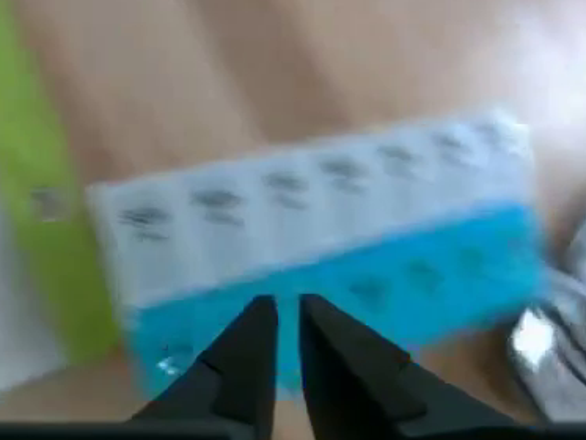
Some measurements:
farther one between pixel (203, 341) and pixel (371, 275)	pixel (371, 275)
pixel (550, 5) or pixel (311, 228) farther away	pixel (550, 5)
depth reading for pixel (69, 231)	7.3 in
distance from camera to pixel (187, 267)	6.7 in
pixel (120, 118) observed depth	7.6 in
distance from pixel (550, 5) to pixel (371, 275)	8.2 in
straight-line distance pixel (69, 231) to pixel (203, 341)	2.6 in
